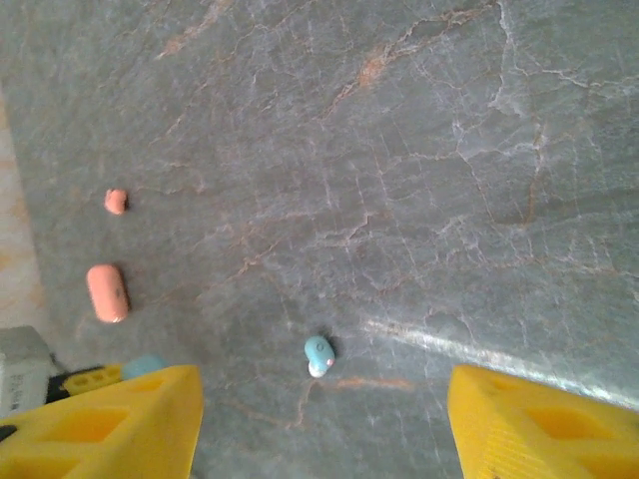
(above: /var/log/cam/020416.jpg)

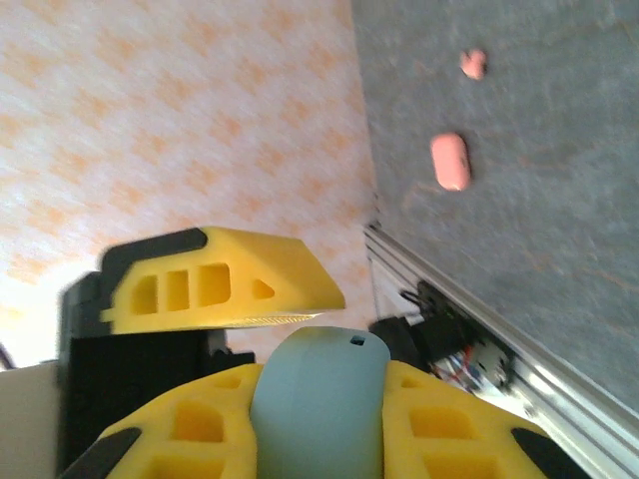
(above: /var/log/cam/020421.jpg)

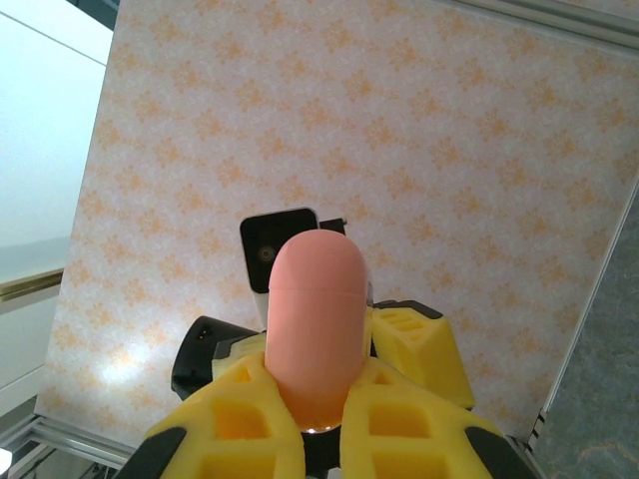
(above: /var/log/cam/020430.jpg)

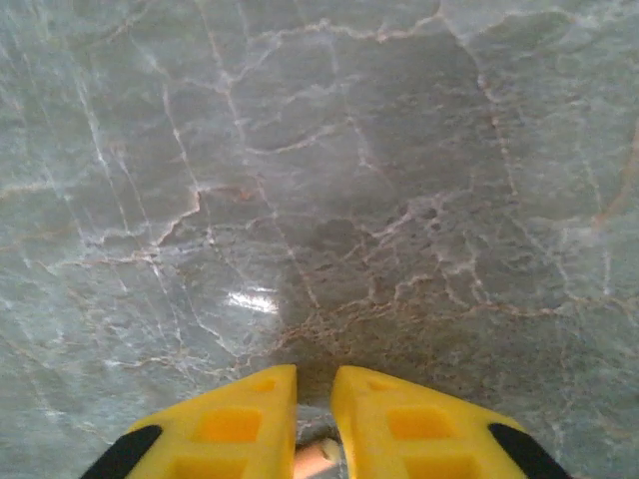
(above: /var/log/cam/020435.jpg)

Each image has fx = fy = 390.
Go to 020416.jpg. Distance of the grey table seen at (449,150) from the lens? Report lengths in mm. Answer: 177
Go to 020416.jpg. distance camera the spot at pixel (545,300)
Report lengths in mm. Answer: 166
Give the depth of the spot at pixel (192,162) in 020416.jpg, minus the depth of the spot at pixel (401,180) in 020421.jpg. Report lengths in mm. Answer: -289
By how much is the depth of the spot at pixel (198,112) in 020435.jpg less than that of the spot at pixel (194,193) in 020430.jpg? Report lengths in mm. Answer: 660
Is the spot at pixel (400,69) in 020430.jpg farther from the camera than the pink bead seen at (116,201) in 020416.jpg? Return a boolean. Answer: true
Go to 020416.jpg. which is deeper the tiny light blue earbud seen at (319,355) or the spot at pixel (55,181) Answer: spot at pixel (55,181)
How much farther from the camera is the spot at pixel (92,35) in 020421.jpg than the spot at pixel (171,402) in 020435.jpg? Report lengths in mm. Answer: 444
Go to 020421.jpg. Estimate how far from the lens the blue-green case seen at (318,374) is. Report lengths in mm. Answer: 73
